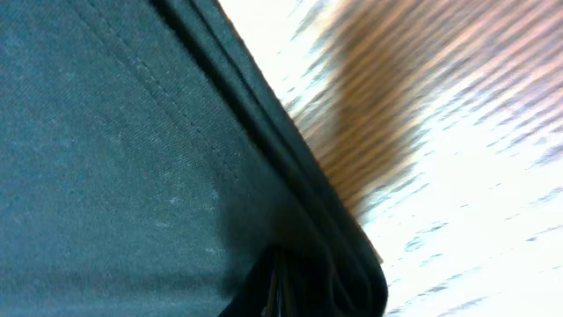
* **camera-to-spot at pixel (241, 93) distance (centimetres):** 7.5
* **the spot at pixel (233, 153) camera distance (centimetres):** 8.2
* **d(the spot at pixel (233, 153), the spot at pixel (355, 118)) (centimetres):** 3.5
* **camera-to-spot at pixel (355, 118) distance (centimetres):** 7.3
* **straight-line distance the spot at pixel (141, 302) to the spot at pixel (241, 93) (centimetres):** 9.9
* **the spot at pixel (334, 25) distance from the spot at pixel (485, 108) (centimetres):** 4.0
* **the spot at pixel (334, 25) camera range (centimetres):** 6.5
